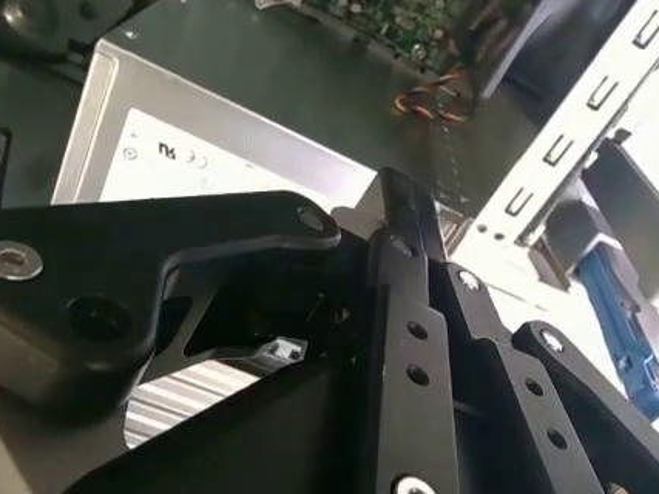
what is distance of point (371, 392) to the camera
(A) 0.075 m
(B) 0.138 m
=> A
Any idea how far point (488, 389) is from point (371, 392)?
(A) 0.038 m
(B) 0.025 m
(C) 0.058 m
(D) 0.088 m
=> B
From this vantage point, how far off is point (488, 389)?
(A) 0.045 m
(B) 0.022 m
(C) 0.185 m
(D) 0.092 m
=> D
Let me know the depth of point (37, 27).
(A) 0.354 m
(B) 0.750 m
(C) 0.167 m
=> A
Tell which is farther away: point (352, 115) or point (105, 414).
(A) point (352, 115)
(B) point (105, 414)
=> A
